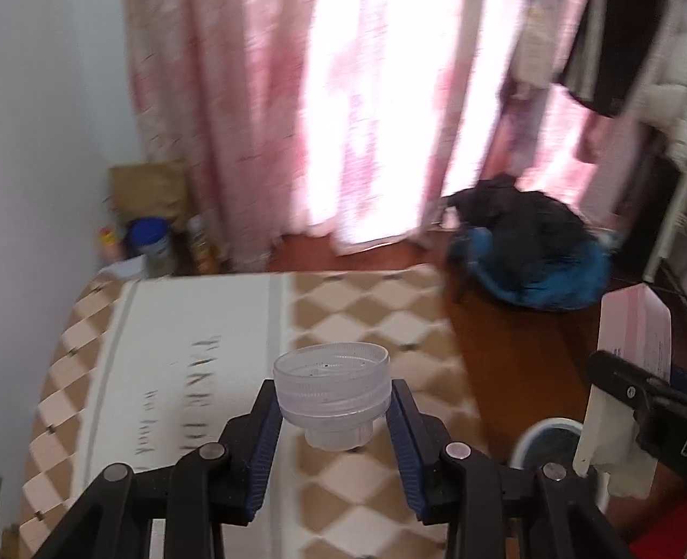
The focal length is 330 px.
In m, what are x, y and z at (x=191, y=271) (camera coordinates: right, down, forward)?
(-0.515, -0.034, 1.043)

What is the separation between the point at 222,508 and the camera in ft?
0.201

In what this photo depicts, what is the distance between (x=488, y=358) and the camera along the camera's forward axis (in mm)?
889

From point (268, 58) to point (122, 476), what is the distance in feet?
2.815

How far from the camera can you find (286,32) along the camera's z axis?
0.618 m

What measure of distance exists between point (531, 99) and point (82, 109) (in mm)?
1288

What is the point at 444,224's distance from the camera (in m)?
1.298

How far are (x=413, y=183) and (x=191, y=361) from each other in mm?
872

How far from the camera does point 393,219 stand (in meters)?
1.100

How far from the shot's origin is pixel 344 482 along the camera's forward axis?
10.90 inches

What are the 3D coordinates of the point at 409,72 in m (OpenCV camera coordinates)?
(0.176, -0.550, 0.744)

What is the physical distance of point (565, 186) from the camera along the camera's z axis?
3.941 ft

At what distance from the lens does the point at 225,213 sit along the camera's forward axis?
36.01 inches

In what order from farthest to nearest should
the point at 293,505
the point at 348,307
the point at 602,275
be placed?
the point at 602,275, the point at 348,307, the point at 293,505

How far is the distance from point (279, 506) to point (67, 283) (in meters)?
0.844

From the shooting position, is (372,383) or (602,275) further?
(602,275)

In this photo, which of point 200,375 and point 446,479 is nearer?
point 446,479

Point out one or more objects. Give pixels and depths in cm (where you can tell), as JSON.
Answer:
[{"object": "clear plastic cup", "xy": [331, 386]}, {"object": "table", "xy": [201, 325], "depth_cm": 39.4}, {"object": "clothes rack", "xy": [675, 97]}]
